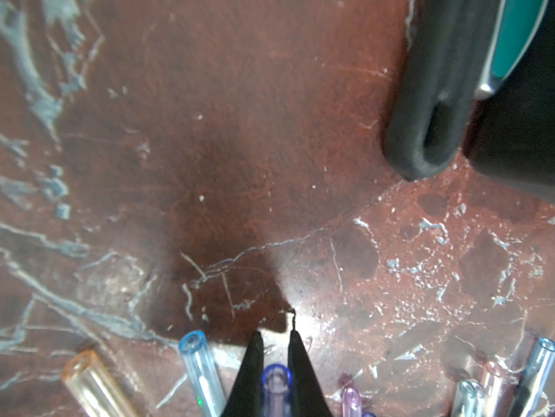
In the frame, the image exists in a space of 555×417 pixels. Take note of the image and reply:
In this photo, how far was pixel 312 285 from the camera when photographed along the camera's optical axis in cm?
9.9

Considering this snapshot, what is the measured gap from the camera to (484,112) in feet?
0.318

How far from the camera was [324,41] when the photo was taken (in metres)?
0.076

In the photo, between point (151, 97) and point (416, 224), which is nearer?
point (151, 97)

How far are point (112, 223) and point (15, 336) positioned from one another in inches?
1.89

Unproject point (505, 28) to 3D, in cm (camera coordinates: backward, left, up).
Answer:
(-7.7, -7.5, 5.5)

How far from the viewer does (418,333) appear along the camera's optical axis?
0.124 m

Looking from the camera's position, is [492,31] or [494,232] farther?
[494,232]

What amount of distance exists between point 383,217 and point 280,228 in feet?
0.148

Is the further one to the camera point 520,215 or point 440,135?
point 520,215

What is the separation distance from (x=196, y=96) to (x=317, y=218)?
0.058m

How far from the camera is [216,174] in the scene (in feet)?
0.256

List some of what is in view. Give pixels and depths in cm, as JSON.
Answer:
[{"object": "blue translucent protective cover", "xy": [275, 384], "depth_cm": 8.3}]

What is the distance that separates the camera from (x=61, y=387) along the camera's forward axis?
0.083m

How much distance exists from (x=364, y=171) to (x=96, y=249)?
9.7 centimetres

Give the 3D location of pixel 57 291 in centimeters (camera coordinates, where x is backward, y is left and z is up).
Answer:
(-7.5, 7.1, -2.5)

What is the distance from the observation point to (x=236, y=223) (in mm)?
84

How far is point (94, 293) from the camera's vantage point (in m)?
0.078
